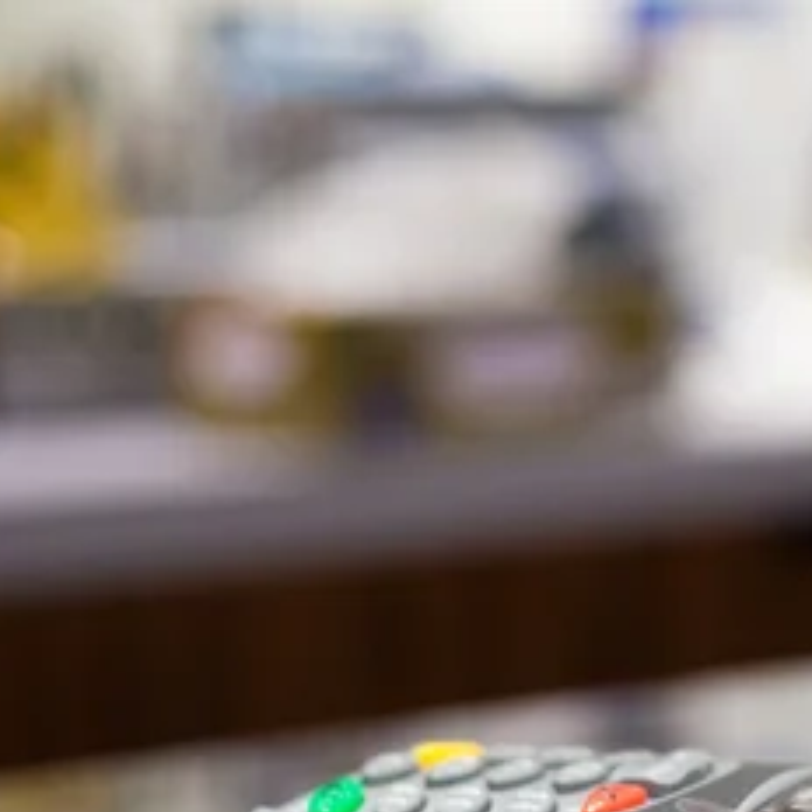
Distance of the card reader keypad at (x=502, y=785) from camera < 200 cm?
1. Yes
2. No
1
